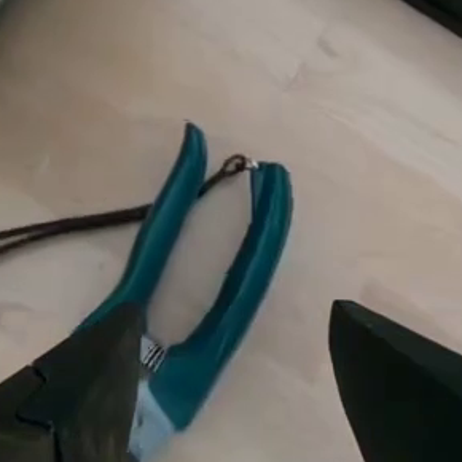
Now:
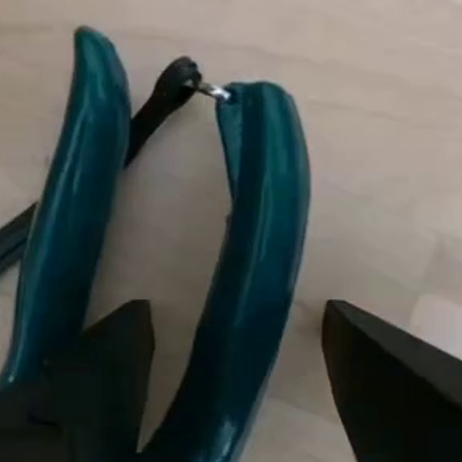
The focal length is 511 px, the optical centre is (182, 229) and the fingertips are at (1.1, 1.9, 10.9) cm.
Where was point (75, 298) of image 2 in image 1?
[163, 254]
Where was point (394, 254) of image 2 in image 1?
[340, 283]
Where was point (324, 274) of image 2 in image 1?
[296, 285]
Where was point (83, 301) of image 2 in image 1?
[164, 259]
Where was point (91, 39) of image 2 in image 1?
[194, 128]
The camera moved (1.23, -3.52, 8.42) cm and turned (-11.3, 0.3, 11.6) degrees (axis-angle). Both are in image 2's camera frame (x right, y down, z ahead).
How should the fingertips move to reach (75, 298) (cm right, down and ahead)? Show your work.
Match in image 1: (163, 254)
Lens distortion: small
Corrected for the turn = (163, 254) rotated by (11.3, -0.3, -11.6) degrees = (155, 157)
Shift in y = 157 − 298 = -141 px
Pixels from centre = 157 − 229 = -72 px
Depth = (focal length × move down − pixels from centre × move ahead) ÷ shift = (511 × (-3.52) − (-72) × 8.42) ÷ (-141) = (-1798.72 − (-606.24)) ÷ (-141) = -1192.48 ÷ (-141) = 8.5 cm
Right of the camera = (x − centre x) × depth ÷ focal length = (75 − 182) × 8.5 ÷ 511 = -1.8 cm
Down from the camera = (y − centre y) × depth ÷ focal length = (298 − 229) × 8.5 ÷ 511 = 1.1 cm
Offset = (right, down, depth) − fingertips = (-1.8, 1.1, 8.5) − (1.1, 1.9, 10.9) = (-2.9, -0.8, -2.4) cm
Between the fingers? maybe
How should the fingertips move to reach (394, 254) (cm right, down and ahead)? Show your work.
Match in image 1: (340, 283)
Lens distortion: small
Corrected for the turn = (340, 283) rotated by (11.3, -0.3, -11.6) degrees = (335, 150)
Shift in y = 150 − 254 = -104 px
Pixels from centre = 150 − 229 = -79 px
Depth = (focal length × move down − pixels from centre × move ahead) ÷ shift = (511 × (-3.52) − (-79) × 8.42) ÷ (-104) = (-1798.72 − (-665.18)) ÷ (-104) = -1133.54 ÷ (-104) = 10.9 cm
Right of the camera = (x − centre x) × depth ÷ focal length = (394 − 182) × 10.9 ÷ 511 = 4.5 cm
Down from the camera = (y − centre y) × depth ÷ focal length = (254 − 229) × 10.9 ÷ 511 = 0.5 cm
Offset = (right, down, depth) − fingertips = (4.5, 0.5, 10.9) − (1.1, 1.9, 10.9) = (3.4, -1.4, 0.0) cm
Between the fingers? maybe
